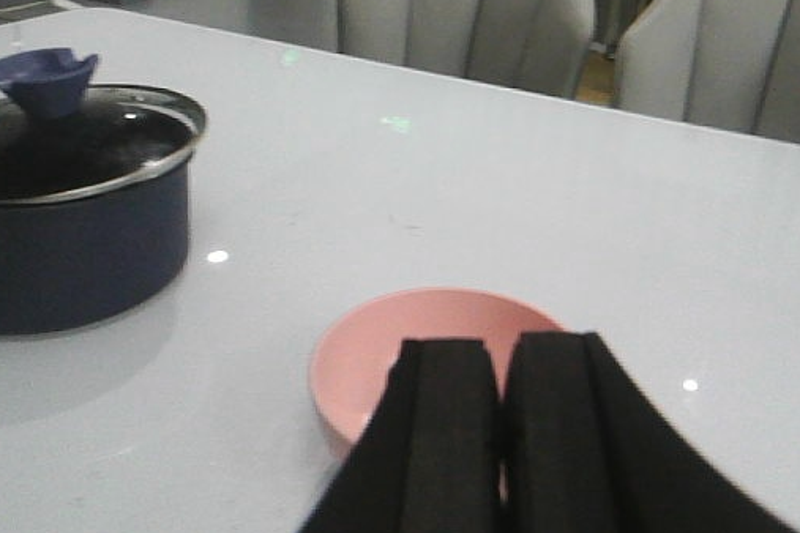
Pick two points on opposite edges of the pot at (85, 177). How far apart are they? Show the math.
Actual span ≈ 15.8 cm
Edge pixels: (94, 55), (94, 320)
Span in pixels = 320 - 55 = 265 px
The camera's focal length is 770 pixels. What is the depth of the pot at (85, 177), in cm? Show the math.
Distance from the camera = focal length · actual span / span in pixels = 770 · 15.8 / 265 = 45.9 cm
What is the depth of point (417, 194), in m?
0.669
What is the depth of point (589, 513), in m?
0.088
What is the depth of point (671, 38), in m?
1.278
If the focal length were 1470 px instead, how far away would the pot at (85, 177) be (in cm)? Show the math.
Distance from the camera = focal length · actual span / span in pixels = 1470 · 15.8 / 265 = 87.6 cm
